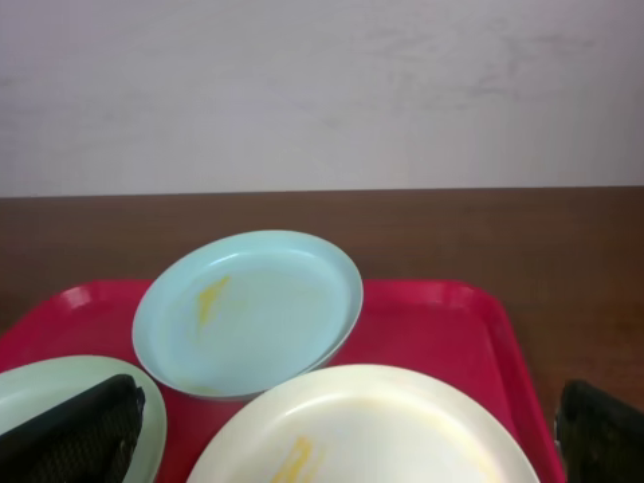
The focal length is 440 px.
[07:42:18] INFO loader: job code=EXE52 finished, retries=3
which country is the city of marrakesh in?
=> marrakesh is in morocco.
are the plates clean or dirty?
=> dirty, with yellowish smears
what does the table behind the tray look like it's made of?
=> it looks like dark brown wood, or something with a wood-like finish.
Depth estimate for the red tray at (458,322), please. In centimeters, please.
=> 36.2
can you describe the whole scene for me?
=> a few pale plates with yellow marks sit on a red tray, which rests on a dark brown surface. behind it is a plain, light-coloured wall. dark gripper fingers poke in at the lower left and right edges.
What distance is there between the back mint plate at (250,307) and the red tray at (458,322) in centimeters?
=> 18.0
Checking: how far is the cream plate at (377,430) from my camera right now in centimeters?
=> 27.1
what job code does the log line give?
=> EXE52
